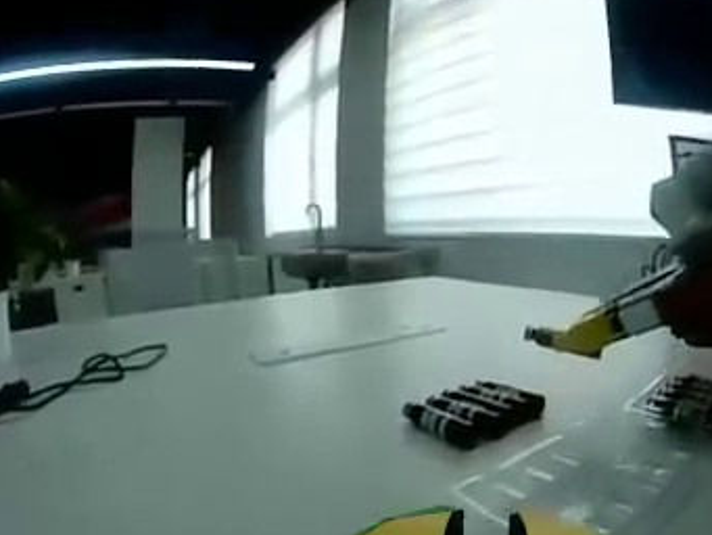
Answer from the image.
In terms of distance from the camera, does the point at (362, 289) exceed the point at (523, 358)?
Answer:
Yes.
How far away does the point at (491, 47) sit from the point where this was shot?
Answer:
About 1.7 m.
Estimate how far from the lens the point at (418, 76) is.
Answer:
About 2.1 m.
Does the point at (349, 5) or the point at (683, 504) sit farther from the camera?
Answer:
The point at (349, 5).
